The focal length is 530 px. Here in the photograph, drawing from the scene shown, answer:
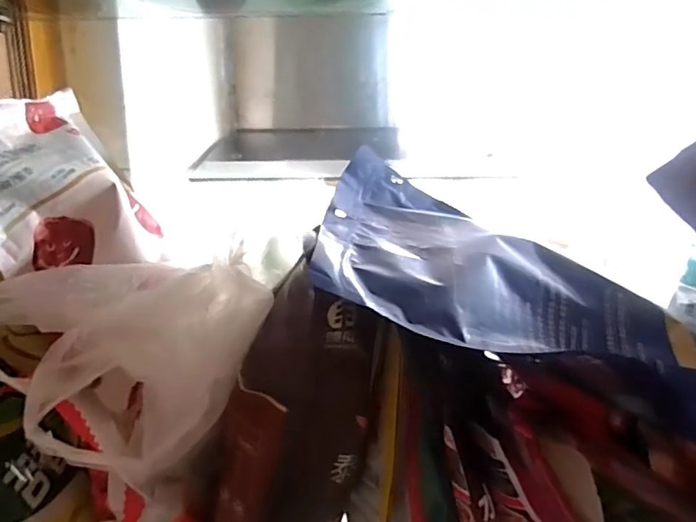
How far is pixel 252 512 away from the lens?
336 mm

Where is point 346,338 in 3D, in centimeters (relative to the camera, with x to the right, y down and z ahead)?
(-0.1, 4.4, 30.3)

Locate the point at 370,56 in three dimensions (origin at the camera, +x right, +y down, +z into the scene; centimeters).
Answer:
(4.3, -38.8, 100.6)

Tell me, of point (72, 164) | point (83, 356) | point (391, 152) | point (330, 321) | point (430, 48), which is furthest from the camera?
point (391, 152)

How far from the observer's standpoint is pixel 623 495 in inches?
14.08

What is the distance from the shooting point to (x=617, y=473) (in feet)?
1.159

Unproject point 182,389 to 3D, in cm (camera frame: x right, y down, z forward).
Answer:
(-9.6, 7.5, 31.2)

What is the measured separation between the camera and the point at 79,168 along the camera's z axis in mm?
384

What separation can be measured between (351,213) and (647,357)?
0.213 m

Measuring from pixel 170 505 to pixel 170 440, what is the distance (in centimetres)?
8.1

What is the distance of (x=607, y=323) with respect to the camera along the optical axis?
35.1 centimetres

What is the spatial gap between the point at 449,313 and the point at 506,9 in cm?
61.5

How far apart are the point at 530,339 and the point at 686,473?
156 mm

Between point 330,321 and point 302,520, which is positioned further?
point 302,520

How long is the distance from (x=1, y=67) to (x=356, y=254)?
365 mm

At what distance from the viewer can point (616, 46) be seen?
65.5 centimetres

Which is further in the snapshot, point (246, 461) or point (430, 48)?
point (430, 48)

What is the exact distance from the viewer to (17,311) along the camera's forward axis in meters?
0.334

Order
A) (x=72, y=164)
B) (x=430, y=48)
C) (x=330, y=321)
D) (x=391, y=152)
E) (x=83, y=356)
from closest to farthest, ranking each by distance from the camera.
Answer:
(x=330, y=321), (x=83, y=356), (x=72, y=164), (x=430, y=48), (x=391, y=152)

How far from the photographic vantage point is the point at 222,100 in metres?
0.908

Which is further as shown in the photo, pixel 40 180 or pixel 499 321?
pixel 40 180

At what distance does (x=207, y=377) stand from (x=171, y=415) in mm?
29

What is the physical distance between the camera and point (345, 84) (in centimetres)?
107.2
